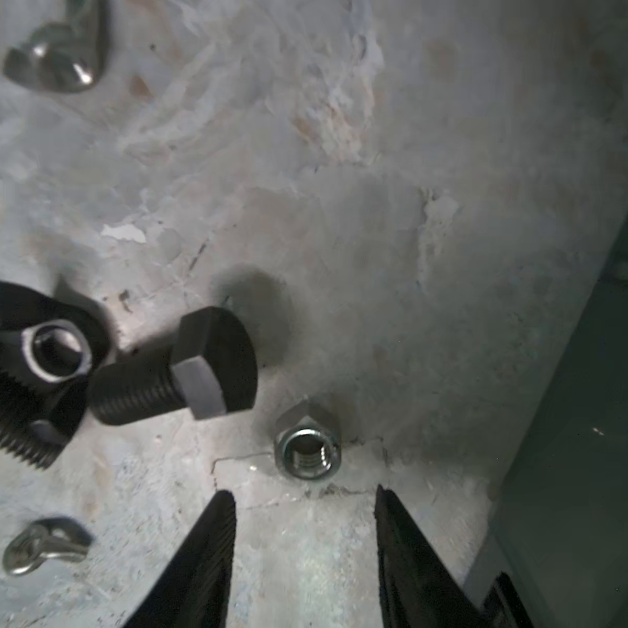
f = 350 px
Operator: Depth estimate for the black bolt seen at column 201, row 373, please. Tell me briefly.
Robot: Roughly 3.1 in.
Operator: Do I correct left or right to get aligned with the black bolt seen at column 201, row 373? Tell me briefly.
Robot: Confirmed: left.
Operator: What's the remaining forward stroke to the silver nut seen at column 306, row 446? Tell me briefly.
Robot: Looks like 0.5 in.
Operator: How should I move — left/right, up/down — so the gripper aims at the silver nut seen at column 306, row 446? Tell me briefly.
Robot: About 0.2 in right and 0.3 in up.
